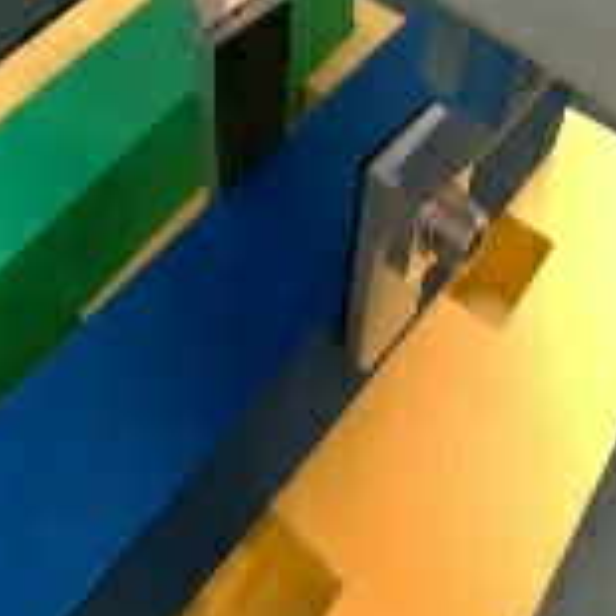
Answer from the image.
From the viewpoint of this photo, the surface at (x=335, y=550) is 6 inches away.
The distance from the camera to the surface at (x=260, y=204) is 6 inches.
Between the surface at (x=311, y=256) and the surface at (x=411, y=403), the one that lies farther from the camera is the surface at (x=411, y=403).
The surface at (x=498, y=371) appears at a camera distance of 7 inches.
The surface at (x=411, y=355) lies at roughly 7 inches from the camera.
